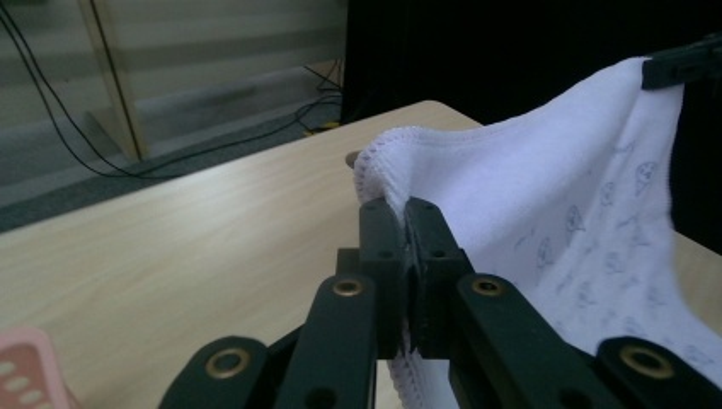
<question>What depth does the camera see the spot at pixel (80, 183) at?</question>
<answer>around 1.25 m</answer>
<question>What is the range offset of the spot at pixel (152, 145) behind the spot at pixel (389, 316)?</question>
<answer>around 1.39 m</answer>
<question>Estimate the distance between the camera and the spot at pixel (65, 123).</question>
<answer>around 1.36 m</answer>
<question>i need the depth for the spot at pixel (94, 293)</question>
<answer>around 0.30 m</answer>
